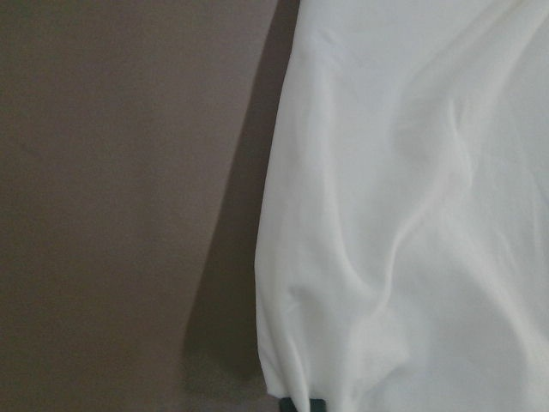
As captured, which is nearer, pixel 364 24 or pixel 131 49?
pixel 131 49

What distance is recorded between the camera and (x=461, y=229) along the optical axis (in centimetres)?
22.7

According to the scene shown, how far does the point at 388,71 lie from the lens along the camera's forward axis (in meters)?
0.22

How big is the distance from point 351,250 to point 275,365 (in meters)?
0.07

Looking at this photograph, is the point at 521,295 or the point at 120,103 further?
the point at 521,295

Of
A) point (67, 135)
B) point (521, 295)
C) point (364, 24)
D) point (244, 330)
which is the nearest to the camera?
point (67, 135)

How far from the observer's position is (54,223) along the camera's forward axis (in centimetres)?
14.9

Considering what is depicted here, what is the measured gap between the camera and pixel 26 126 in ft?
0.48

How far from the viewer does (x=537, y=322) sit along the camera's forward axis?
0.804ft

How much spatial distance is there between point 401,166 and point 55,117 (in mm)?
165

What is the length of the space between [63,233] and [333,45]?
0.505 feet

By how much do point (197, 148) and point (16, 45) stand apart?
0.08 metres

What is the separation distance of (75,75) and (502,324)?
251 mm

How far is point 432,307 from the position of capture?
216mm

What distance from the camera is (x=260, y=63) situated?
189mm

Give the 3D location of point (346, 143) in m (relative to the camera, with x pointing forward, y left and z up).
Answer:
(0.203, -0.036, 0.033)

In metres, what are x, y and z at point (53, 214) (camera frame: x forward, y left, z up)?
(0.149, 0.083, -0.002)

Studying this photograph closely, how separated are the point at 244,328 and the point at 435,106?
161 millimetres

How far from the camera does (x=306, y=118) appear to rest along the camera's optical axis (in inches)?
7.56

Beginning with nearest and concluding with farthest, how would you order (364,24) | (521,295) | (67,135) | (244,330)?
(67,135), (244,330), (364,24), (521,295)

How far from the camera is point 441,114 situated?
22.8 centimetres

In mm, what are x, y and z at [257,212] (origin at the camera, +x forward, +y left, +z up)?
(182, 8, -2)

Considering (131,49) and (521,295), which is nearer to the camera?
(131,49)
